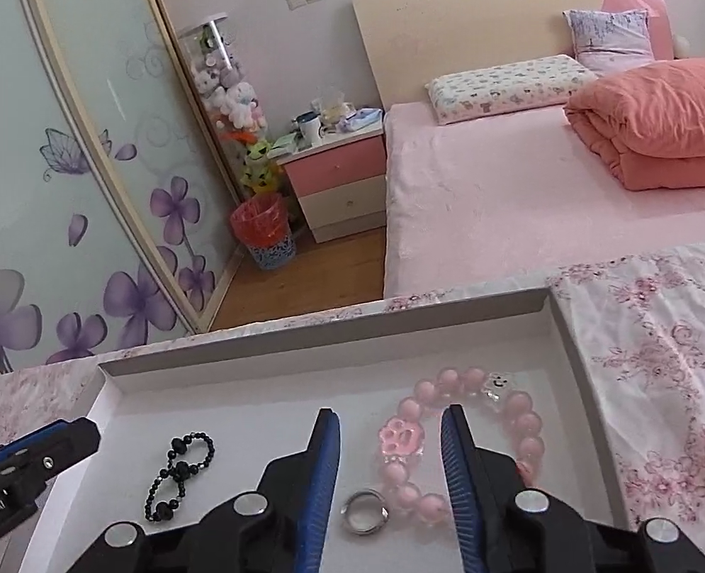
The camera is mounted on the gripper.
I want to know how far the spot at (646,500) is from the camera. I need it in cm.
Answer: 13.5 cm.
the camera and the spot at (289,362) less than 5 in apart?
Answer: No.
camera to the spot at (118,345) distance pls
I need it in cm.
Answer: 130.1 cm.
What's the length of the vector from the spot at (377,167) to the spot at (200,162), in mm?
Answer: 875 mm.
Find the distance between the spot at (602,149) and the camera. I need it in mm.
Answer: 984 mm.
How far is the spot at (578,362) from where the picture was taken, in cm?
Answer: 17.3 cm.
